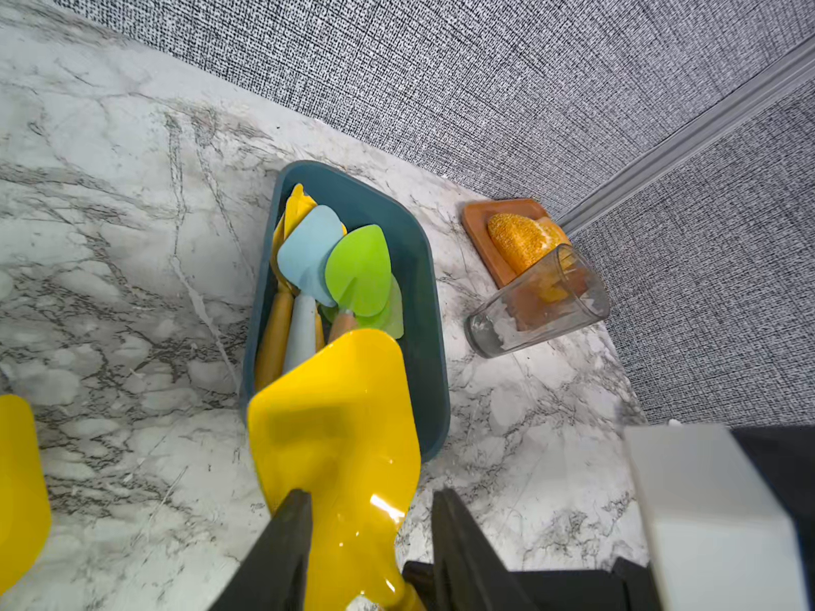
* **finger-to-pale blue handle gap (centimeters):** 16.8
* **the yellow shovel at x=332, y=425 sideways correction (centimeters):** left: 1.2
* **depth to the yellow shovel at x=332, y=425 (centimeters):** 12.6
